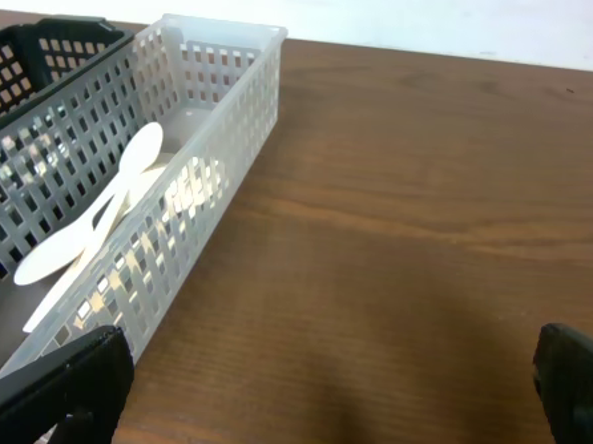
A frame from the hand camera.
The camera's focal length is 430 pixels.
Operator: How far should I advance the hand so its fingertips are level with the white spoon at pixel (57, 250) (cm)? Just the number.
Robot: 17.1
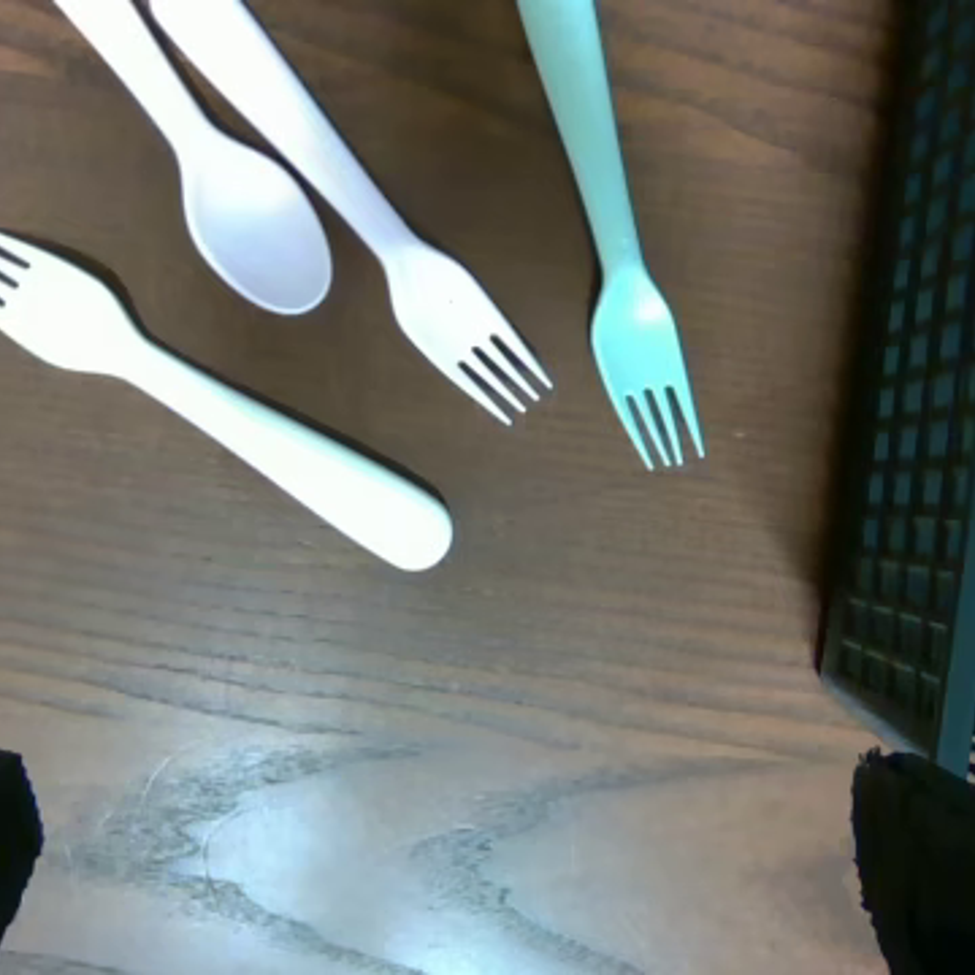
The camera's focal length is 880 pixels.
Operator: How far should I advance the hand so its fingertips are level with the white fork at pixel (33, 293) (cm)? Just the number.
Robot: 17.2
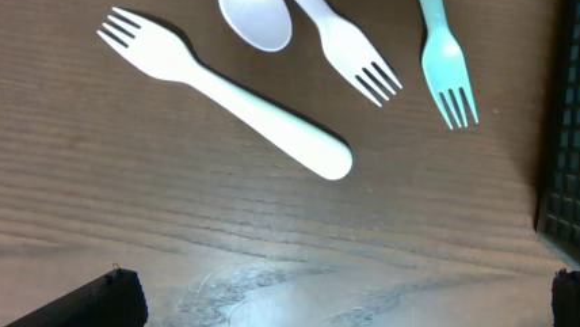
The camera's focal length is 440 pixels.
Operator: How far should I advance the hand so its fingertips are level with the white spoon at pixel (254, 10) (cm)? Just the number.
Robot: 18.4
